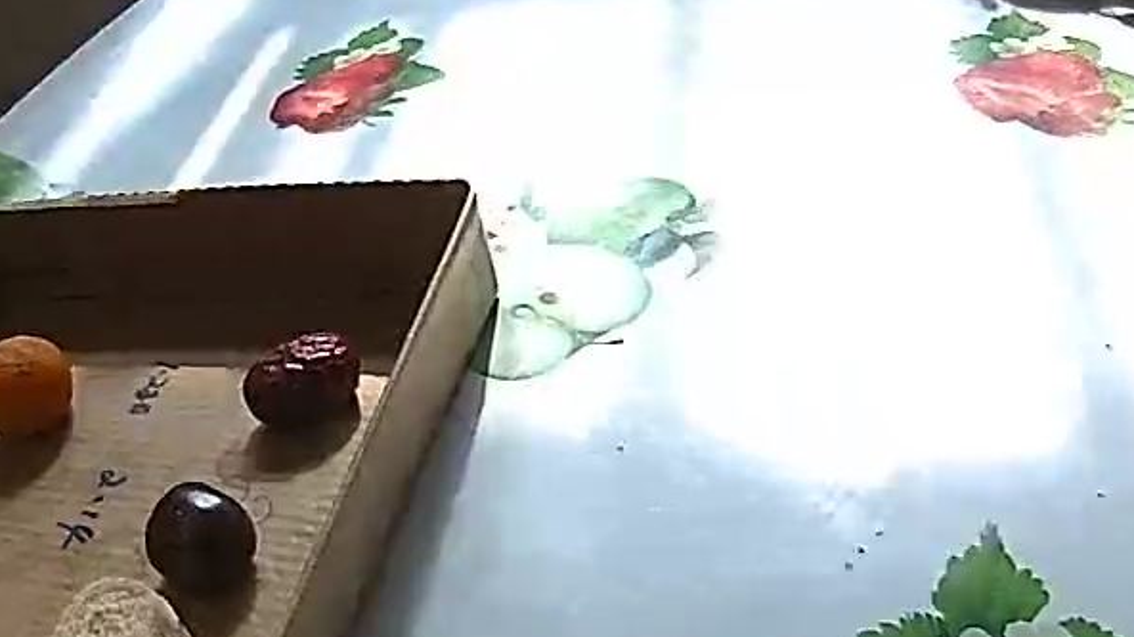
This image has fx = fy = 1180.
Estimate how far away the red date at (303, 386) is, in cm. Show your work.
Real size: about 3.2 cm
Edges: (248, 409), (360, 364)
Size in the image = sqrt((360 - 248)^2 + (409 - 364)^2) = 121 px
Depth = focal length * real size / size in the image = 1180 * 3.2 / 121 = 31.2 cm
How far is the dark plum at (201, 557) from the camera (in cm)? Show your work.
Real size: about 2.9 cm
Edges: (195, 480), (206, 604)
Size in the image = sqrt((206 - 195)^2 + (604 - 480)^2) = 124 px
Depth = focal length * real size / size in the image = 1180 * 2.9 / 124 = 27.6 cm
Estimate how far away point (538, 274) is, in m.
0.34
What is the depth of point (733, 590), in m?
0.24
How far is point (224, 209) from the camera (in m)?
0.33
